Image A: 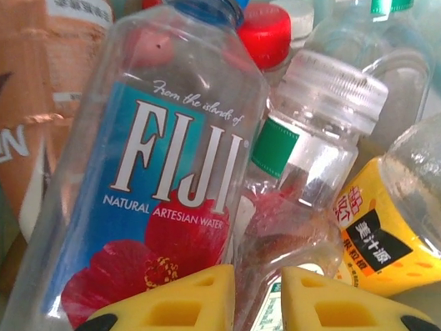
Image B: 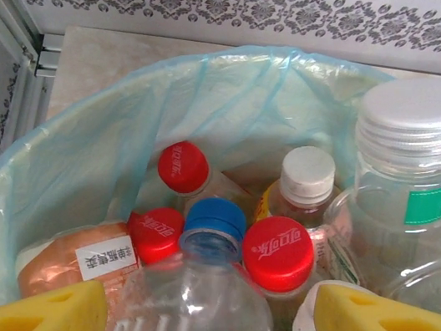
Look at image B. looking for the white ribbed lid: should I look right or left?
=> Right.
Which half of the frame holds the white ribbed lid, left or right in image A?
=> Right.
